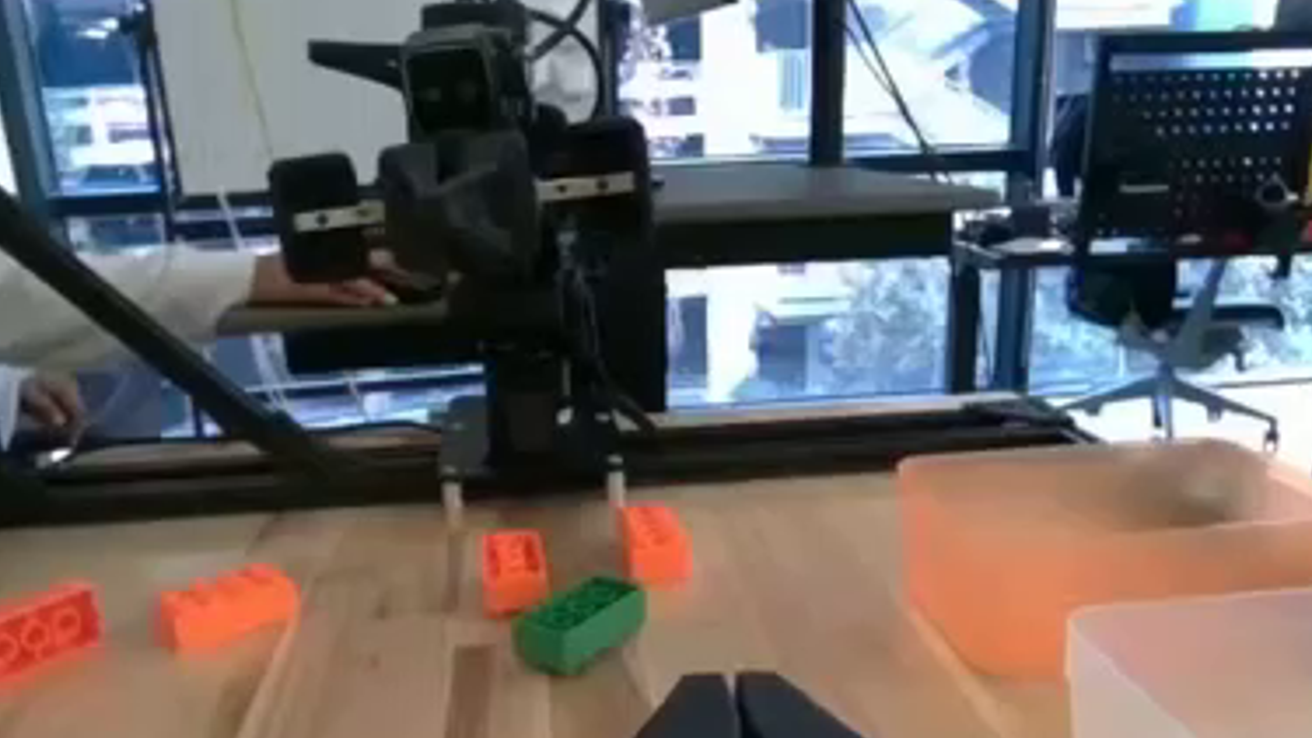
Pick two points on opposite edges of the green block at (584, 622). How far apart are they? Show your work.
Actual size ≈ 6.5 cm
Edge pixels: (524, 660), (640, 588)
Apparent size = √((640 - 524)² + (660 - 588)²) = 137 px
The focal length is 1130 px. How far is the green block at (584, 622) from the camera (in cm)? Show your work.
Distance = focal length × actual size / apparent size = 1130 × 6.5 / 137 = 53.6 cm
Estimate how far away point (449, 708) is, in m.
0.489
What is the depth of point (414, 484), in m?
0.748
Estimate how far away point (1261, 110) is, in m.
2.181
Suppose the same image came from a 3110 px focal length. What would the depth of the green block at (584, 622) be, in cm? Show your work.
Distance = focal length × actual size / apparent size = 3110 × 6.5 / 137 = 147.6 cm
